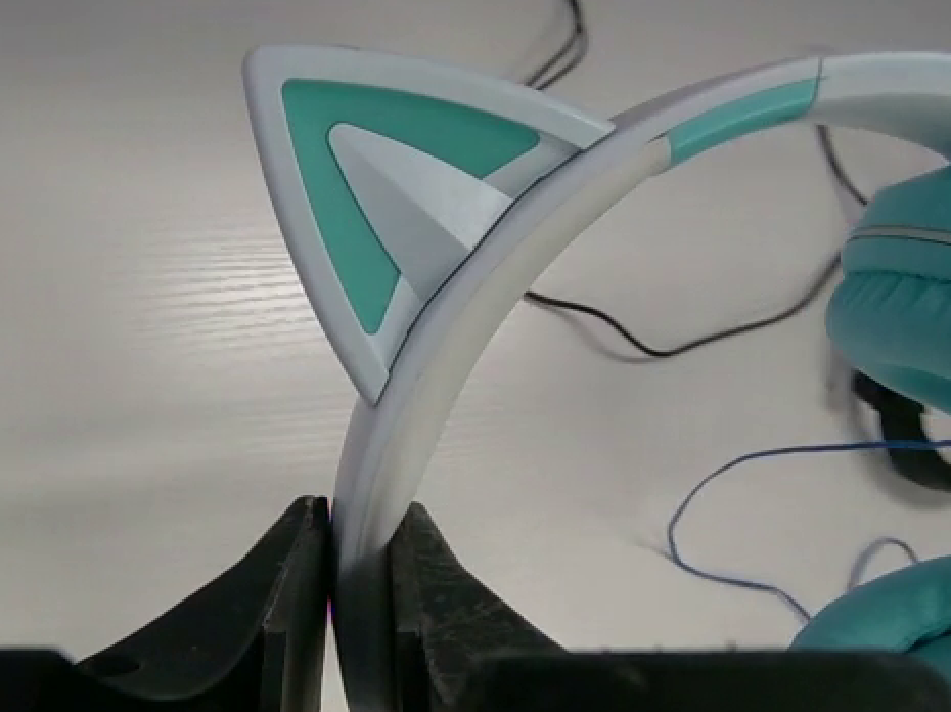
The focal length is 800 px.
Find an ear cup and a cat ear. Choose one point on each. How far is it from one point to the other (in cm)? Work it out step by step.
Ear cup: pixel (931, 314), depth ≈ 12.8 cm
Cat ear: pixel (395, 158), depth ≈ 11.2 cm
Difference across the image ≈ 8.9 cm
Depth difference = 12.8 − 11.2 = 1.6 cm
Straight-line distance = √(difference across the image² + depth difference²) = √(8.9² + 1.6²) = 9.0 cm
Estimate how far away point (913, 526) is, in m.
0.520
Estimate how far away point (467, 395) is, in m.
0.404
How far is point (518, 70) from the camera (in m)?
0.423
